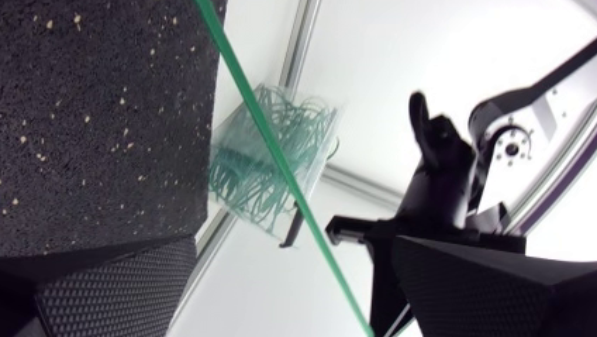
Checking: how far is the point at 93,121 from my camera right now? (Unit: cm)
approximately 20.4 cm
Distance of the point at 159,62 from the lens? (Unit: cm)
approximately 25.7 cm
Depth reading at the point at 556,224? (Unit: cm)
approximately 69.6 cm
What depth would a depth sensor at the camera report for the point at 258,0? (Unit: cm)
approximately 42.1 cm
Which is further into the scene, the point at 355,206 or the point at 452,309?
the point at 355,206
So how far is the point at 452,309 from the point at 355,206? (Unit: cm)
approximately 81.8 cm
